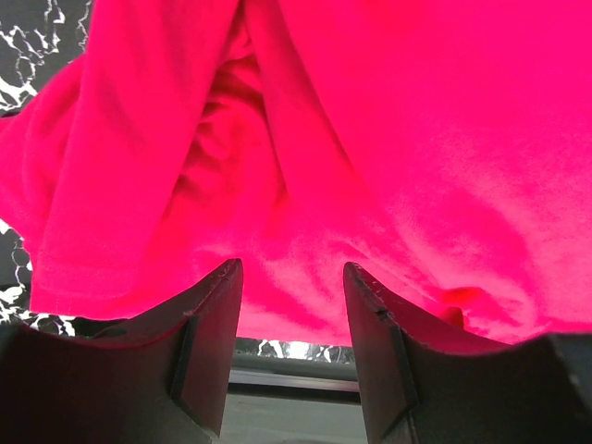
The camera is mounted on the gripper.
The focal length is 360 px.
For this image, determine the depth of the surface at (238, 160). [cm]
17.3 centimetres.
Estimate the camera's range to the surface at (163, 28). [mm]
118 millimetres.
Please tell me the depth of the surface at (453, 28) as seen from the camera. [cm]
14.4 centimetres.
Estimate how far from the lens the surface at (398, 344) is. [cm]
7.6 centimetres.
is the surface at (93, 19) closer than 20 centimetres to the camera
Yes.
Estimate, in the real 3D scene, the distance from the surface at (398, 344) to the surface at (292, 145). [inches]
4.3 inches.
